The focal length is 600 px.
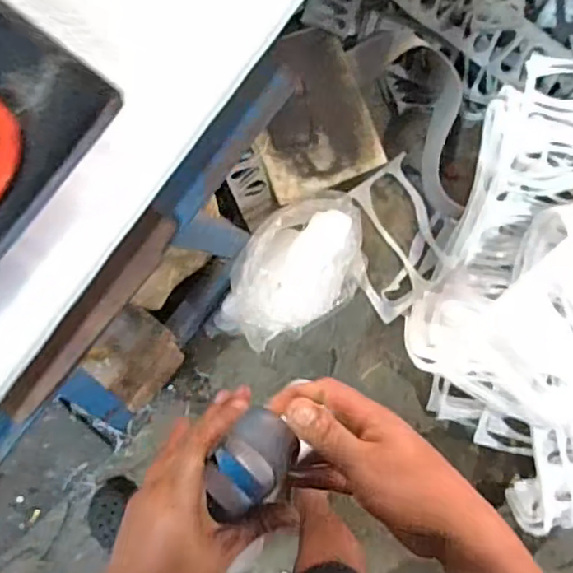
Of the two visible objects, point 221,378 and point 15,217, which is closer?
point 15,217

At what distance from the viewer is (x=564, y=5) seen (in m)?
1.106

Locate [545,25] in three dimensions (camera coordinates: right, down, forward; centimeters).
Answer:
(49.5, -49.8, 113.4)

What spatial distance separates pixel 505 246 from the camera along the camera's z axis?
1206mm

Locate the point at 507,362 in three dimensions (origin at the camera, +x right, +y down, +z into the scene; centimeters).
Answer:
(42.1, 14.5, 114.0)

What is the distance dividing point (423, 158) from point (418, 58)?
200 mm

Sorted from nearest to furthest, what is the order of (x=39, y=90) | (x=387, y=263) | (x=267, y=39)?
1. (x=39, y=90)
2. (x=267, y=39)
3. (x=387, y=263)

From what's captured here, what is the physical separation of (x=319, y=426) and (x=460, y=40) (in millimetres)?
1047

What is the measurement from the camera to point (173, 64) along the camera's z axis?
43.3cm

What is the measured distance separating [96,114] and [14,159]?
0.053 meters

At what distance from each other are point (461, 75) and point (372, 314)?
1.724 feet

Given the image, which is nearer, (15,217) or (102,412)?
(15,217)

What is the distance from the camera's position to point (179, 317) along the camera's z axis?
1.150 metres

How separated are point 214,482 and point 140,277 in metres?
0.165

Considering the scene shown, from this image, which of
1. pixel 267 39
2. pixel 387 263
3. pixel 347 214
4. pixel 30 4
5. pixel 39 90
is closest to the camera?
pixel 39 90

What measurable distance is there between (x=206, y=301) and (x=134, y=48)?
76.4cm

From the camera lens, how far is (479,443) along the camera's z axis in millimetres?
1224

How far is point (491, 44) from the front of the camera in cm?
116.3

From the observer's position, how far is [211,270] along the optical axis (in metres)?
1.145

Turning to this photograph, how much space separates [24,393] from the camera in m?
0.442

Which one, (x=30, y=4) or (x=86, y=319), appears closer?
(x=30, y=4)

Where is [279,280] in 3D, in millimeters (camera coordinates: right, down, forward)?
(-12, -11, 1063)

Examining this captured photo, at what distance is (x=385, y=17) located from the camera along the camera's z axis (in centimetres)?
122.7
